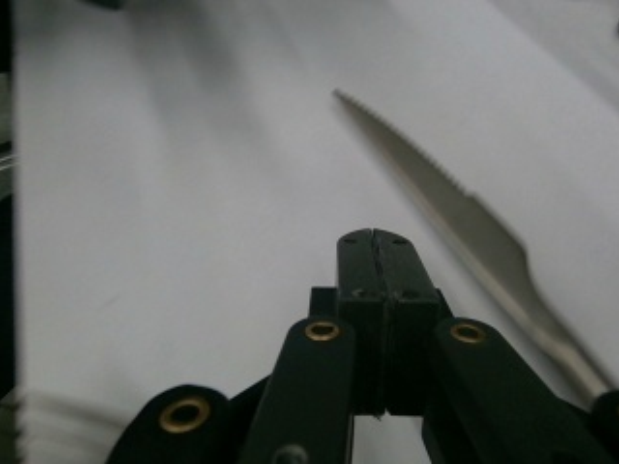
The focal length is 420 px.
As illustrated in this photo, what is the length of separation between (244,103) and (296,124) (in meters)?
0.029

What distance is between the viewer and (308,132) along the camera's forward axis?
174 mm

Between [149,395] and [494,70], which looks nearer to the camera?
[149,395]

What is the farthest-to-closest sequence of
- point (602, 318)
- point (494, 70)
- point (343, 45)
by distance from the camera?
point (343, 45), point (494, 70), point (602, 318)

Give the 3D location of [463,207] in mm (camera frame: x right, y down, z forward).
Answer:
(54, -8, 144)

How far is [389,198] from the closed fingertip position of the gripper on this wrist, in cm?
4.6

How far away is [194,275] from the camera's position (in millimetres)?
147

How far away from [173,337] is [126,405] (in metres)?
0.023

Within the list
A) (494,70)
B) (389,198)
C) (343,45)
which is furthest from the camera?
(343,45)

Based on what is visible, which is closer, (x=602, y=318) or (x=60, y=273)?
(x=602, y=318)

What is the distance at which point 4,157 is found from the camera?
1.045m

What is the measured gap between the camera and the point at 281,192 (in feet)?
0.525

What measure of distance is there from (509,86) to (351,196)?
0.084 metres

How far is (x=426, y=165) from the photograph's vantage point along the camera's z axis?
0.156 meters

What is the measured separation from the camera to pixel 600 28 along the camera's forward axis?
0.179 metres

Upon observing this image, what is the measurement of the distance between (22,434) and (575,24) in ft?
0.861

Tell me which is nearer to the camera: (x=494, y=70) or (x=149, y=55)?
(x=494, y=70)

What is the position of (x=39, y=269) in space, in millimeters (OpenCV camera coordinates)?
(-99, 14, 158)

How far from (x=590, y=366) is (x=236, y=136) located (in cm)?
14.9

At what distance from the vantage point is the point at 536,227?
13.7 centimetres

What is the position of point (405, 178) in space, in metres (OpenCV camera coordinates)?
(0.036, -0.020, 0.154)

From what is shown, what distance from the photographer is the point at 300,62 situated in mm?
197

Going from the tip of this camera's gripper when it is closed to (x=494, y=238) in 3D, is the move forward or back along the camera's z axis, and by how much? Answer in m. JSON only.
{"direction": "forward", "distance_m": 0.025}

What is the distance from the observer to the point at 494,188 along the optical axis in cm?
14.7

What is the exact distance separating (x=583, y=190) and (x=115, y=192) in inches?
6.91

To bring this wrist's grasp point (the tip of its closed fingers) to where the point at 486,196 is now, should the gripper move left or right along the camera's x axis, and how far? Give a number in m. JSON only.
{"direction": "right", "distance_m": 0.049}

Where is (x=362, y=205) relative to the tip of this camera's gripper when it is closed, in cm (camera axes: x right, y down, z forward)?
(0.5, -1.6, 4.0)
